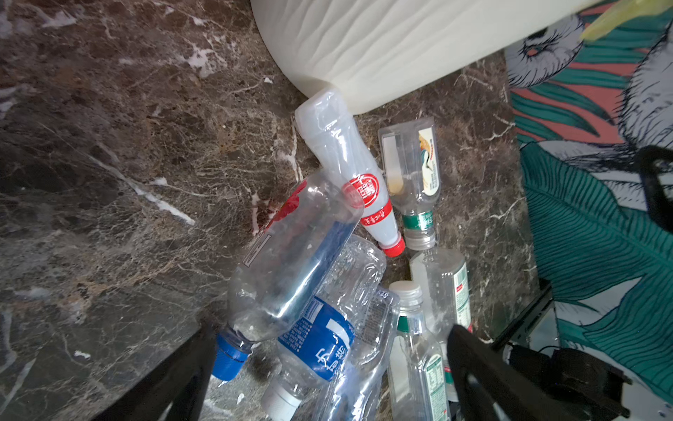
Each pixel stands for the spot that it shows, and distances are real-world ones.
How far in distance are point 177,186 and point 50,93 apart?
97mm

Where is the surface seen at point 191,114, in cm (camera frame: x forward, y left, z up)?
(21.5, 12.6, 7.7)

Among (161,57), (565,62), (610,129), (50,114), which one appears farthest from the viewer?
(565,62)

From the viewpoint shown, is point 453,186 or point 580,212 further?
point 580,212

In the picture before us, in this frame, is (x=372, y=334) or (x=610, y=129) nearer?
(x=372, y=334)

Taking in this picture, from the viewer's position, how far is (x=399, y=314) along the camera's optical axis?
0.270m

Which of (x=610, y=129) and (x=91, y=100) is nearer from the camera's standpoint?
(x=91, y=100)

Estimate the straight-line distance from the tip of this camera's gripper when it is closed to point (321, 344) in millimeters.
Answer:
120

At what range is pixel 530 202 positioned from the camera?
652 millimetres

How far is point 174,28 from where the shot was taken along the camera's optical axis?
0.213 metres

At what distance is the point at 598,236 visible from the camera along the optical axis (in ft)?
1.822

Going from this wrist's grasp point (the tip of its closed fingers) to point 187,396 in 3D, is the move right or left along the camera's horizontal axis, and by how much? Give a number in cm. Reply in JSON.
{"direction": "left", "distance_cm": 4.8}

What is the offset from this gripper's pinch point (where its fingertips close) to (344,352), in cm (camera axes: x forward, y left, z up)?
(11.7, -1.3, -7.4)

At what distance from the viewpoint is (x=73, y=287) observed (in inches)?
6.58

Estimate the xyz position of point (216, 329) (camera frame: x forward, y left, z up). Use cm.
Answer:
(21.3, 10.2, -10.5)

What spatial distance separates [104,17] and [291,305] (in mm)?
260

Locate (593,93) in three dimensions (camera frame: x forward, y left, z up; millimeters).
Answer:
(531, -594, 233)

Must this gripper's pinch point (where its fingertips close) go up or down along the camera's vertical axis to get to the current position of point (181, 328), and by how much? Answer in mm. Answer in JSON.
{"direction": "down", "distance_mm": 47}

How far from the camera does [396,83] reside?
0.748ft

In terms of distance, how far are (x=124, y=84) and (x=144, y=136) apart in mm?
41

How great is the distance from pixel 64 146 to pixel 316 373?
0.248 m

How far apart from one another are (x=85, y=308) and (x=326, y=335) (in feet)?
0.588

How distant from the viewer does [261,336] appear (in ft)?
0.607

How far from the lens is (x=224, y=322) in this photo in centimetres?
21.7

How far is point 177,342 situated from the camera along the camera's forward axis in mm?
197

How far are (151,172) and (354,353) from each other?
243mm

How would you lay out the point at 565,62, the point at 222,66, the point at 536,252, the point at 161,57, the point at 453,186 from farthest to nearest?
the point at 536,252 > the point at 565,62 > the point at 453,186 > the point at 222,66 > the point at 161,57
